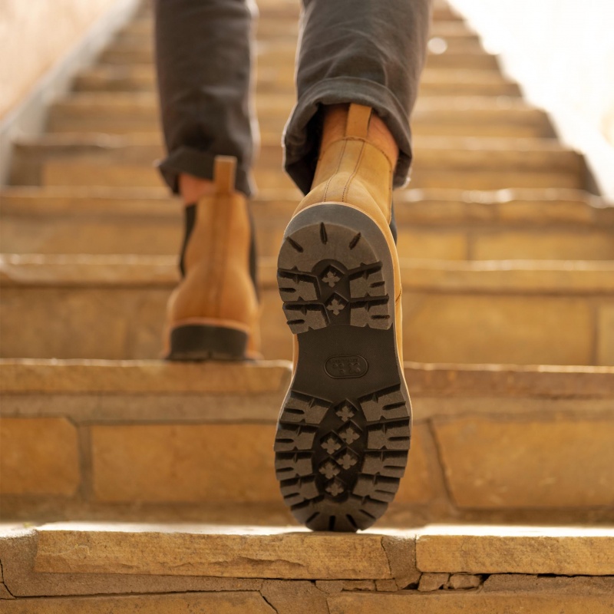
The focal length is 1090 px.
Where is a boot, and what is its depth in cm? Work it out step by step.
Location: (345, 335)
Edges: (339, 528), (351, 104)
Span in the image = √((351 − 339)² + (528 − 104)²) = 424 px
True span ≈ 35.0 cm
Depth = focal length × true span / span in the image = 1090 × 35.0 / 424 = 90.0 cm
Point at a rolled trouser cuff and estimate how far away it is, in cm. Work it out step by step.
Location: (311, 124)
Edges: (284, 140), (405, 110)
Span in the image = √((405 − 284)² + (140 − 110)²) = 125 px
True span ≈ 10.7 cm
Depth = focal length × true span / span in the image = 1090 × 10.7 / 125 = 93.3 cm
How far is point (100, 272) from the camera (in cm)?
136.9
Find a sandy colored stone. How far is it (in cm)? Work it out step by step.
Location: (209, 550)
Edges: (37, 547), (412, 541)
Span in the image = √((412 − 37)² + (547 − 541)²) = 375 px
True span ≈ 31.0 cm
Depth = focal length × true span / span in the image = 1090 × 31.0 / 375 = 90.1 cm
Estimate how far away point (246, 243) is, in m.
1.184
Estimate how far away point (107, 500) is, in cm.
111.4
